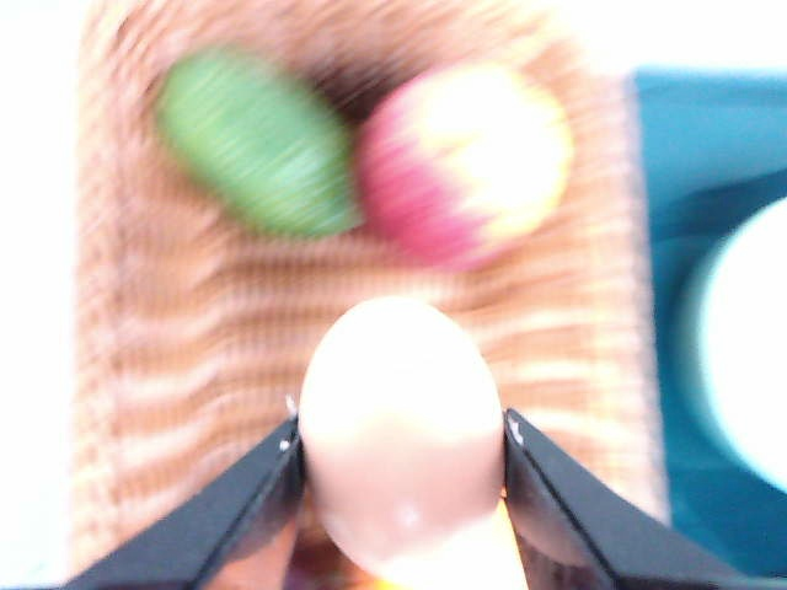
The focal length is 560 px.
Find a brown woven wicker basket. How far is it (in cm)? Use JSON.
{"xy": [205, 316], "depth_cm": 24.0}
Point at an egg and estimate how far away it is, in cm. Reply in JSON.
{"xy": [400, 423], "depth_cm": 9.7}
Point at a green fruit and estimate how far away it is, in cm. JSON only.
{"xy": [255, 135], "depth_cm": 20.1}
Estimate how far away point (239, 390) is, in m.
0.24
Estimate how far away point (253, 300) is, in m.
0.25
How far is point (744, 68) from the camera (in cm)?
31.4
